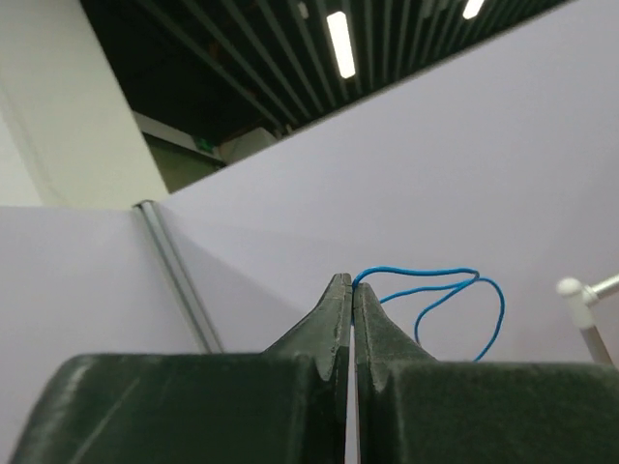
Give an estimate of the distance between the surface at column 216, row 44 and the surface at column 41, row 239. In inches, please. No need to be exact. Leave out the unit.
105
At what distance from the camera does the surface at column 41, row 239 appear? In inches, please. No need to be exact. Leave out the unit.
22
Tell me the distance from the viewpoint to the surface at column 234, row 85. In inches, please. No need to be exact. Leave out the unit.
128
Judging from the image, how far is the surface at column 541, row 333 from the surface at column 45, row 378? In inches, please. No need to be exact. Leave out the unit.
29
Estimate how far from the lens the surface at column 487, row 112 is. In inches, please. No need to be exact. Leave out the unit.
27
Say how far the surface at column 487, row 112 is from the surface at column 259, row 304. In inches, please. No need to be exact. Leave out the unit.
21
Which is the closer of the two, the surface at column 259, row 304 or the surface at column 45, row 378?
surface at column 45, row 378
